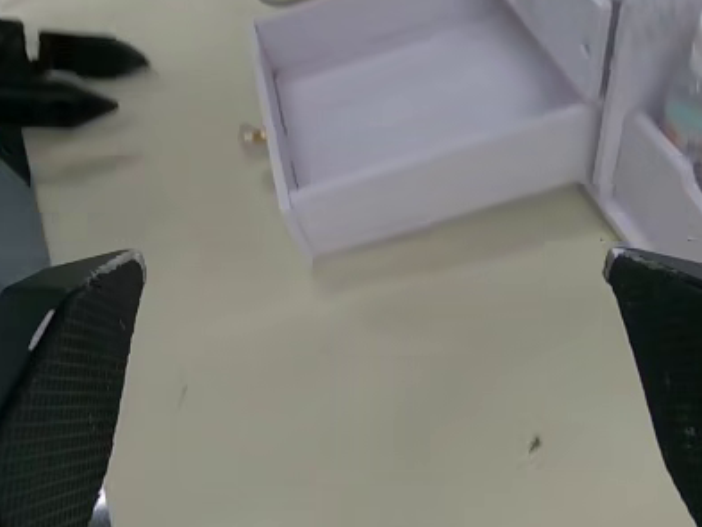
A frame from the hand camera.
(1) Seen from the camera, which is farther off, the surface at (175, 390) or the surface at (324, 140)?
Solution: the surface at (324, 140)
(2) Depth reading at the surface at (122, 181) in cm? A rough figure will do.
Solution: 39 centimetres
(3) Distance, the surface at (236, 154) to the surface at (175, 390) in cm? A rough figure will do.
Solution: 14 centimetres
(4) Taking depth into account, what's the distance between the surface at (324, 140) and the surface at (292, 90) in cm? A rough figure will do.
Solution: 5 centimetres
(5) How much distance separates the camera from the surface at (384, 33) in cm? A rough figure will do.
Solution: 41 centimetres
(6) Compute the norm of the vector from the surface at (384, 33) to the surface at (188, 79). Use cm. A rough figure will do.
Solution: 13 centimetres
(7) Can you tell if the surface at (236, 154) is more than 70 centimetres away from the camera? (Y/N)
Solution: N
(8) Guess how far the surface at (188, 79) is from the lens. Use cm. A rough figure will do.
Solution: 44 centimetres
